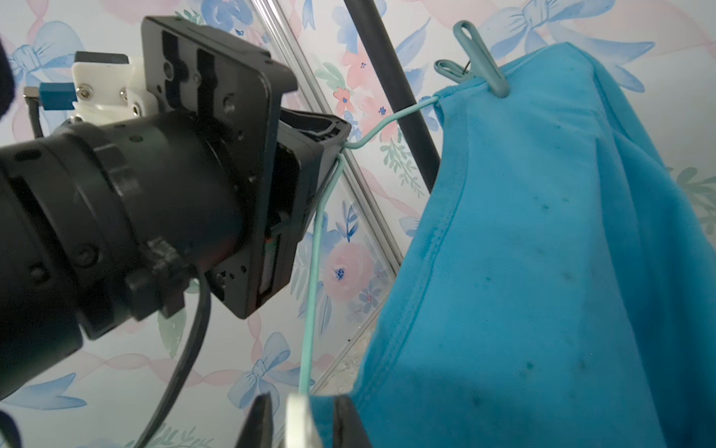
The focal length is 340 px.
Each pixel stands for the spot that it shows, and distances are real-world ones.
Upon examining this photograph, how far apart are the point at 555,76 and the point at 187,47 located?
230 millimetres

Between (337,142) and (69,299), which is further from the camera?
(337,142)

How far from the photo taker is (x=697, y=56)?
387 millimetres

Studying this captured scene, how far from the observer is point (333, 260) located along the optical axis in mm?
748

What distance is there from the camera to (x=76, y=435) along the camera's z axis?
0.438m

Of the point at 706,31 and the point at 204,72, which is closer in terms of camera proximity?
the point at 204,72

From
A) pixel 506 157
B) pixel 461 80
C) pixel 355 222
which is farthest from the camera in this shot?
pixel 355 222

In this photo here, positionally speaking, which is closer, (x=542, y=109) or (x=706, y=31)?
(x=542, y=109)

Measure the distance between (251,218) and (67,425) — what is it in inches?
21.95

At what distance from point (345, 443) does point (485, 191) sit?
13.0 cm

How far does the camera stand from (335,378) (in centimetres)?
63.4

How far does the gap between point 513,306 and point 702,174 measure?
0.442m

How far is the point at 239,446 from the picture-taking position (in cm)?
7.0

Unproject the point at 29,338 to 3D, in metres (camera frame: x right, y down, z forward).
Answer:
(-0.076, 0.025, 0.069)

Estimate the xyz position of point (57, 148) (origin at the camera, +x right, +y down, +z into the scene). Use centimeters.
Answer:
(-7.8, -1.8, 7.9)

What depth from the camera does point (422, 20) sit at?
520mm

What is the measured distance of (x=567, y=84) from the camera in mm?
233

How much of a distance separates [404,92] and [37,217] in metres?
0.296

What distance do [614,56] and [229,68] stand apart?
473mm

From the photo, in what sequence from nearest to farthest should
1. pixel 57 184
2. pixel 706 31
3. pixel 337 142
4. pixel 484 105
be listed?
pixel 57 184
pixel 337 142
pixel 484 105
pixel 706 31

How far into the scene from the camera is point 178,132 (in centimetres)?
10.2

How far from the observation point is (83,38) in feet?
1.457

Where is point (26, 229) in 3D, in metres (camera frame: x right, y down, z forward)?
(-0.075, 0.001, 0.068)
